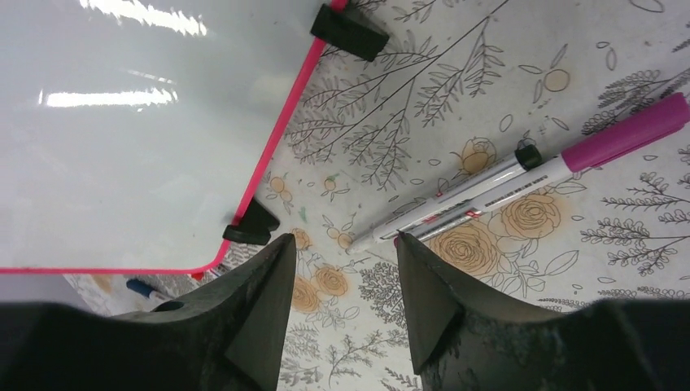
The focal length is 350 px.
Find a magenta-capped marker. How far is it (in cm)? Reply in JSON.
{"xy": [662, 118], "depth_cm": 12.8}
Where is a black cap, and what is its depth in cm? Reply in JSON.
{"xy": [528, 155], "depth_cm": 15.5}
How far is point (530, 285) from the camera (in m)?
0.19
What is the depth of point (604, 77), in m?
0.14
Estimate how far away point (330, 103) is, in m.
0.20
